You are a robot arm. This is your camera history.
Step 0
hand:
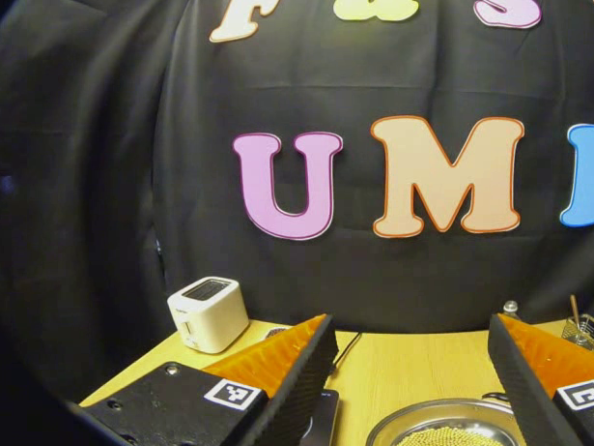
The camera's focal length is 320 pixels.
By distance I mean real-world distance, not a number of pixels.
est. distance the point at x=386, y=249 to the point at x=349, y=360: 314 millimeters.
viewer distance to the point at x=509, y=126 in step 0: 516 millimeters.
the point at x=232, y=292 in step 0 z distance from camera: 812 millimeters.
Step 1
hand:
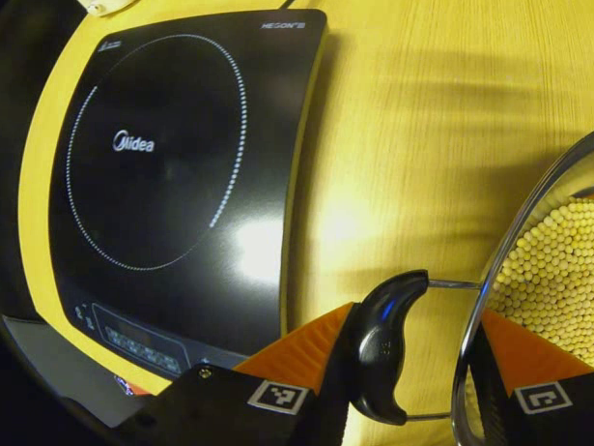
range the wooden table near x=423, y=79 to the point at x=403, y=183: 83 millimeters.
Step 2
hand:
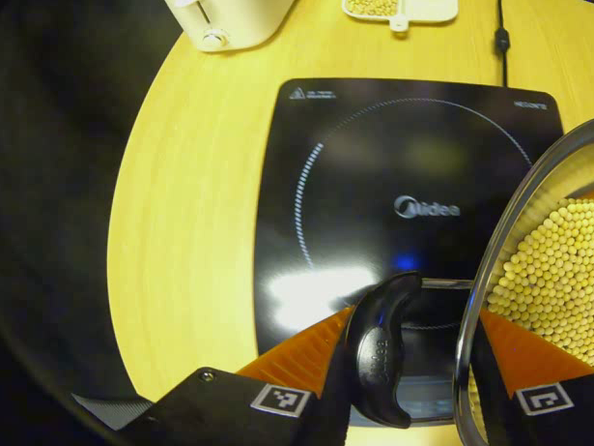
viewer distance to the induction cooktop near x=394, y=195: 197 millimeters.
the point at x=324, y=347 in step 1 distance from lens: 106 millimeters.
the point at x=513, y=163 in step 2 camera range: 172 millimeters.
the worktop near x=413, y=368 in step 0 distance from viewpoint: 578 millimeters.
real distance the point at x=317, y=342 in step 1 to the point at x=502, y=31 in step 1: 266 millimeters.
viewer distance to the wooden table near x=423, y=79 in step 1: 172 millimeters.
